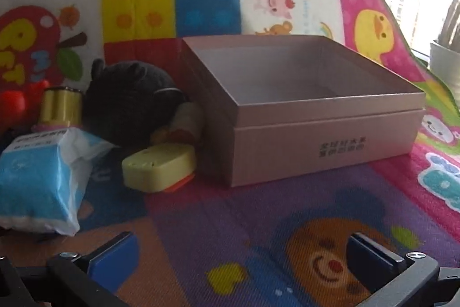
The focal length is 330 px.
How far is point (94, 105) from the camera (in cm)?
26.9
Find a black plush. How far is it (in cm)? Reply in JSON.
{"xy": [133, 100], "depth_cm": 25.9}
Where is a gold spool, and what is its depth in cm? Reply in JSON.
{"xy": [60, 105], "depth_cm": 25.9}
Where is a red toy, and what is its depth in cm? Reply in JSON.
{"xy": [10, 107], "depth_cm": 27.0}
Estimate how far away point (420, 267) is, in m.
0.09
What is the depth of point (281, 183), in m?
0.26
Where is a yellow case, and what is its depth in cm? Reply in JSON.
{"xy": [157, 167], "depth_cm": 22.0}
